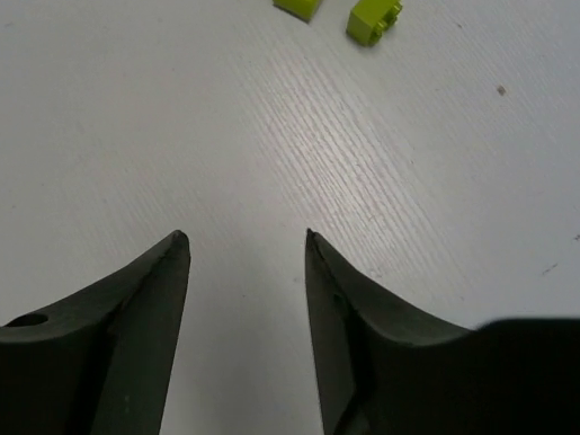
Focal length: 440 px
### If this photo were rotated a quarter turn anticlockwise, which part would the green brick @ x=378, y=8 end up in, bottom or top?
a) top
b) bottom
a

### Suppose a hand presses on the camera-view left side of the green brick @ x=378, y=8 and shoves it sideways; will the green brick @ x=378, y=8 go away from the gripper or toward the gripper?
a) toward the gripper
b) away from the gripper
b

